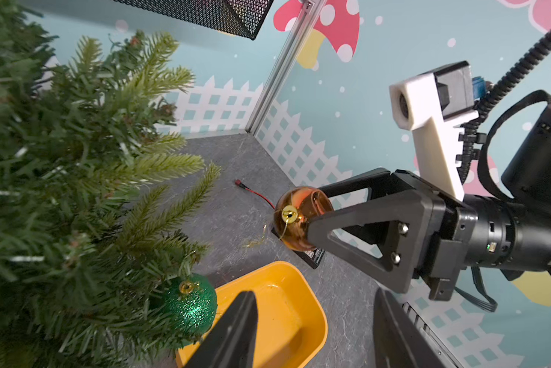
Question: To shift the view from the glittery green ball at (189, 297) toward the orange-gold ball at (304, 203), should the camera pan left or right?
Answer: Right.

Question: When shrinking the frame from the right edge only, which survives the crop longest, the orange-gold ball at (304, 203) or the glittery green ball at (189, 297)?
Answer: The glittery green ball.

